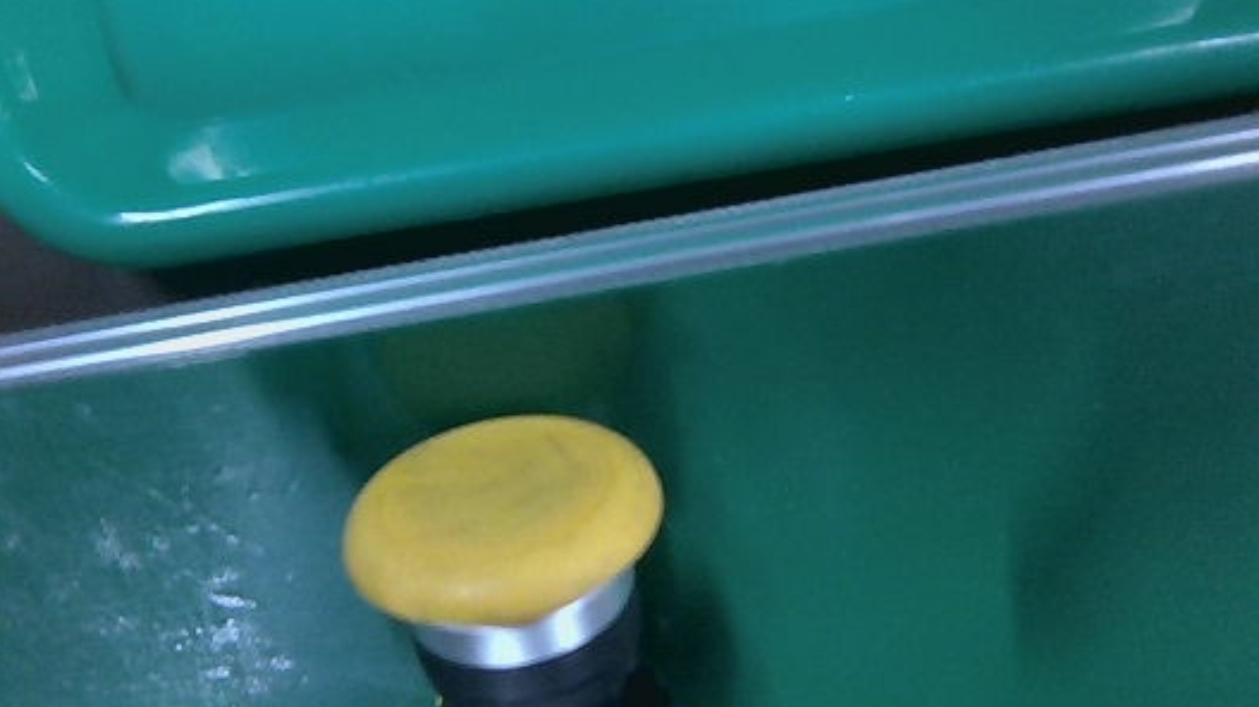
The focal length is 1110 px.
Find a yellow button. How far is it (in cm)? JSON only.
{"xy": [502, 517], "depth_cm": 13.8}
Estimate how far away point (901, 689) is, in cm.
16.4
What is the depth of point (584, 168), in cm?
18.2
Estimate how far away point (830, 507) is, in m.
0.15
